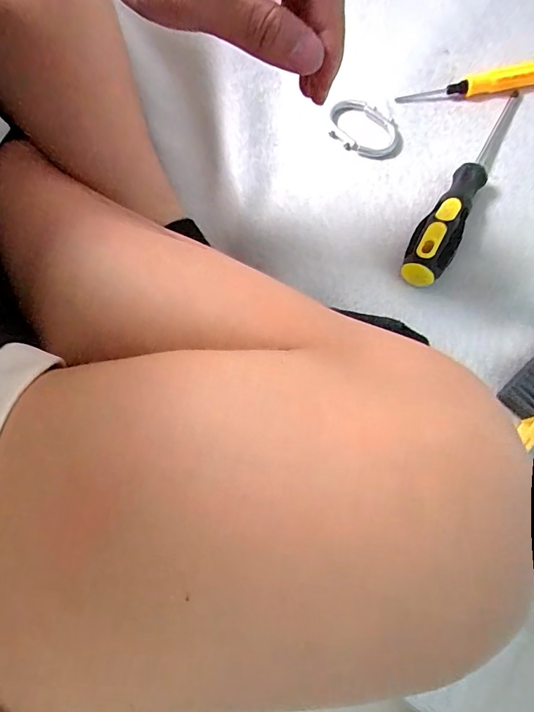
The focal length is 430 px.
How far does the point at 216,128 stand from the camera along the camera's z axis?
1.161 ft

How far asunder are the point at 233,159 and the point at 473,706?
394 millimetres

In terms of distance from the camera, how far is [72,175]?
0.975 ft

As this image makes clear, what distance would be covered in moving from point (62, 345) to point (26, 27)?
0.752 ft

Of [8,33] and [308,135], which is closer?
[8,33]

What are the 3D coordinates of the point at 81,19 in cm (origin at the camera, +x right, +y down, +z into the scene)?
(-11.8, -21.4, 27.5)

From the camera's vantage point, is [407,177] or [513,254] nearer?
[513,254]

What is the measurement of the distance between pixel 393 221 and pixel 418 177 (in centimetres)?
5.1

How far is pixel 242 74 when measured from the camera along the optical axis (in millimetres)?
363

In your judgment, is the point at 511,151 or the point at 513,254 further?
the point at 511,151

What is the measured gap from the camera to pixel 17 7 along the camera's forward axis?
264 mm

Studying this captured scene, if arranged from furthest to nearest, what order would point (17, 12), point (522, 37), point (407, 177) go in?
point (522, 37), point (407, 177), point (17, 12)

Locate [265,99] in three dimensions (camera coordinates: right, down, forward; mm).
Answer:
(-2, -220, 374)

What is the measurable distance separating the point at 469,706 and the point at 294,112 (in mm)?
442

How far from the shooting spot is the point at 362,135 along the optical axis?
0.371 metres

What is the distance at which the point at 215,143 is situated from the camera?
35.4 centimetres

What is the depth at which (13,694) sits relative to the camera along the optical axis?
0.130m

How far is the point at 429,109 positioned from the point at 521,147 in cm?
8.2

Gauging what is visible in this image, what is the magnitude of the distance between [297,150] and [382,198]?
0.273 feet

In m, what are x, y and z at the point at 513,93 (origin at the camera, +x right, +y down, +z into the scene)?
(0.213, -0.227, 0.383)

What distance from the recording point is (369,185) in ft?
1.179

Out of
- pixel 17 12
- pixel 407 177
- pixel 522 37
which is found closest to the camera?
pixel 17 12

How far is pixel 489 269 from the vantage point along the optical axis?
1.068 ft
